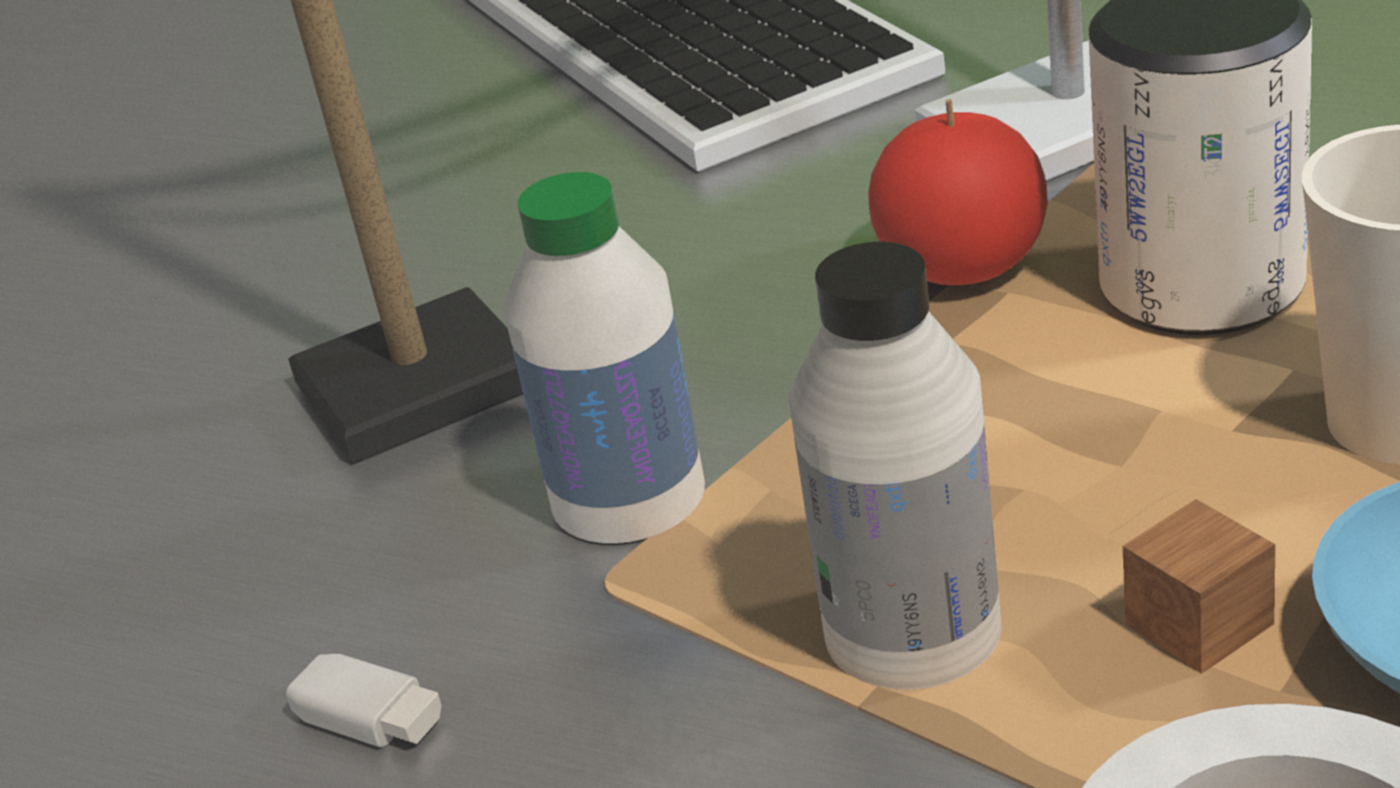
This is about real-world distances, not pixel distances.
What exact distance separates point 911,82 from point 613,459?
13.03 inches

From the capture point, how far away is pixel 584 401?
64.7cm

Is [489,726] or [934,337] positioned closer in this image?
[934,337]

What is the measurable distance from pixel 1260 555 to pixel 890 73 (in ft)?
1.276

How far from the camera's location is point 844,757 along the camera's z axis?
584 millimetres

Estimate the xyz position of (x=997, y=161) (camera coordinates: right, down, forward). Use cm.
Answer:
(10.8, -8.5, 74.2)

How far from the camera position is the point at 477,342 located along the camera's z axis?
30.36 inches

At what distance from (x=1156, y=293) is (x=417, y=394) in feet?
0.882

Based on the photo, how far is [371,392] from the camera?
2.472ft

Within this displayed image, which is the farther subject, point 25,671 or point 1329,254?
point 25,671

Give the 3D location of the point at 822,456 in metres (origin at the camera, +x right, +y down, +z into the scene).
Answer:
(0.034, 0.017, 0.563)

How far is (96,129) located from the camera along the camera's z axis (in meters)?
1.021

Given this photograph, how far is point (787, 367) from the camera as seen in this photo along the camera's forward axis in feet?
2.471

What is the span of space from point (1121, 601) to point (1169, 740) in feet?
0.287

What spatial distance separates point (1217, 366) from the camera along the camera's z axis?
711 millimetres

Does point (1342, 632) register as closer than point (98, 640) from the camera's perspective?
Yes

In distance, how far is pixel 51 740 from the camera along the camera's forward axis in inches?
25.28
